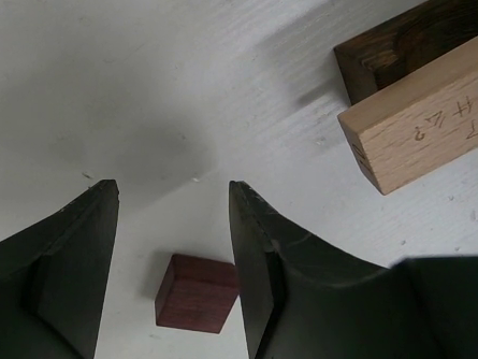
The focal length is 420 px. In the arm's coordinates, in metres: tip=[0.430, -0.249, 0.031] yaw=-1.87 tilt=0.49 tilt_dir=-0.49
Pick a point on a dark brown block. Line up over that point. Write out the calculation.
Dark brown block: pixel (199, 290)
Spot straight below the gripper: (167, 172)
Offset right in the image: about 0.011 m
Offset up in the image: about -0.049 m
Image right, in the arm's axes = (cos(yaw), sin(yaw)) = (cos(-1.87), sin(-1.87)) = (-0.295, -0.956)
Image up, in the arm's axes = (-sin(yaw), cos(yaw)) = (0.956, -0.295)
Move = offset right * image right + offset up * image up = 0.011 * (-0.295, -0.956) + (-0.049) * (0.956, -0.295) = (-0.050, 0.004) m
Target = tip + move = (0.430, -0.249) + (-0.050, 0.004) = (0.380, -0.245) m
Distance to move = sqrt((-0.050)^2 + 0.004^2) = 0.050 m
Lined up before the move (within 0.02 m)? 0.050 >= 0.02, so no
